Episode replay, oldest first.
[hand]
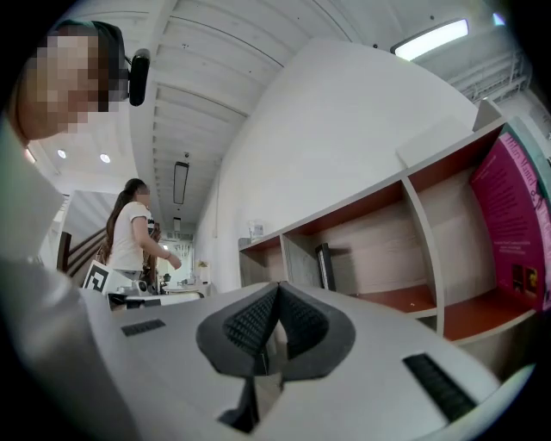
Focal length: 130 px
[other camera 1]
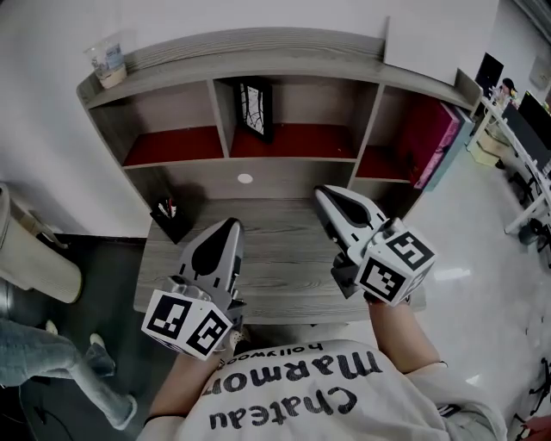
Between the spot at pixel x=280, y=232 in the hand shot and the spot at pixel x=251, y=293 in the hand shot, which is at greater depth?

spot at pixel x=280, y=232 in the hand shot

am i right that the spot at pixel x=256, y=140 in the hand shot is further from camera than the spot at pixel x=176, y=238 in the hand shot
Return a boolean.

False

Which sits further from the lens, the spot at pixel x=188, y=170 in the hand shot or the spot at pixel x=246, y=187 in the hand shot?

spot at pixel x=188, y=170 in the hand shot

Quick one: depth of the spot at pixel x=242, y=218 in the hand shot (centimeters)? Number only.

92.4

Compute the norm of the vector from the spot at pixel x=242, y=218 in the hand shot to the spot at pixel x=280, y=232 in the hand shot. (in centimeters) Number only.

61.2

